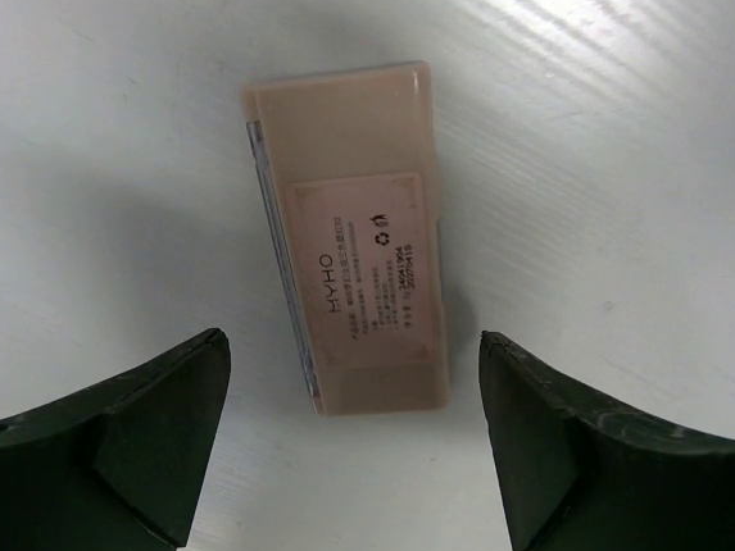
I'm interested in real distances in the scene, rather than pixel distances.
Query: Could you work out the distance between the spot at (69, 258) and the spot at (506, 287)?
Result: 5.3 inches.
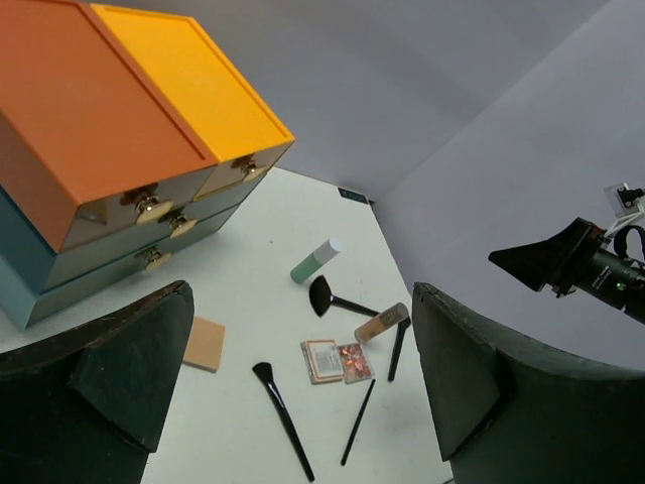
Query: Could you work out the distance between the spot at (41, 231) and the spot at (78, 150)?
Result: 2.9 inches.
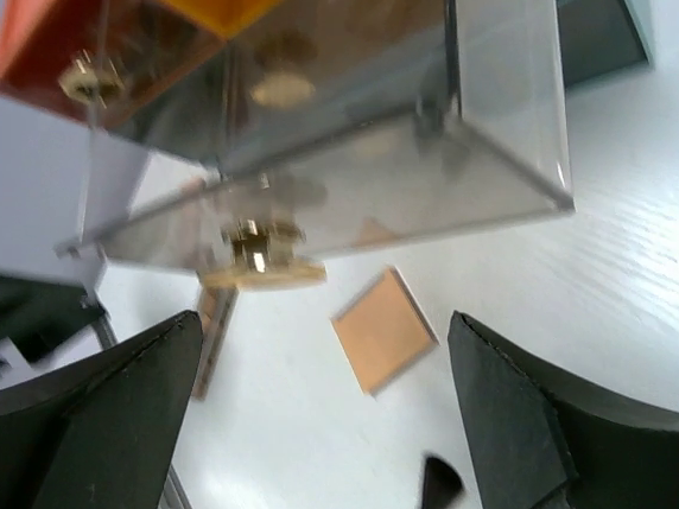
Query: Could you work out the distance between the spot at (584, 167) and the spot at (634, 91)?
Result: 1.9 inches.
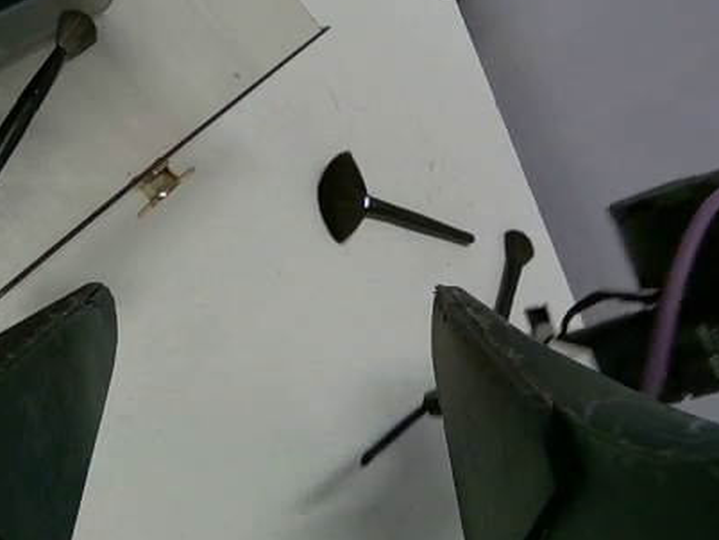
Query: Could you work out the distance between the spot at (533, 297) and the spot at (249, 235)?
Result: 13.8 inches.
